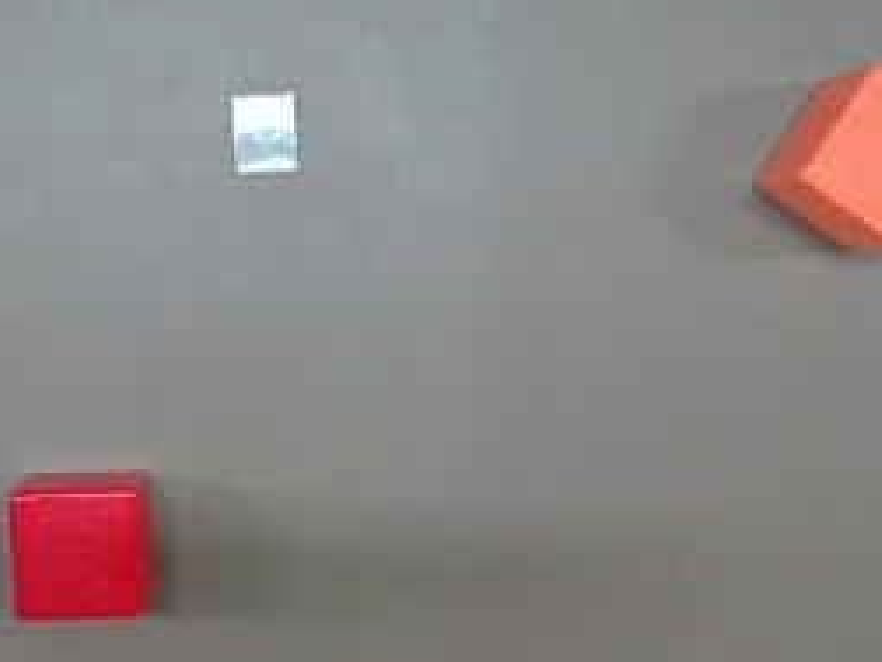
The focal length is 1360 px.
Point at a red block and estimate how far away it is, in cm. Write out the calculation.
Pixel: (78, 523)
Edge pixels: (80, 474), (80, 618)
Size in the image = 618 - 474 = 144 px
True size ≈ 5.4 cm
Depth = focal length · true size / size in the image = 1360 · 5.4 / 144 = 51.0 cm
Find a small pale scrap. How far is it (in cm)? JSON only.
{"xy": [264, 127], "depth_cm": 53.1}
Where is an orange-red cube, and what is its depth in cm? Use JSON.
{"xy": [873, 155], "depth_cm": 49.1}
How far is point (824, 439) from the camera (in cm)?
55.6
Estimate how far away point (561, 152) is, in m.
0.54
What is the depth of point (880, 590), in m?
0.57
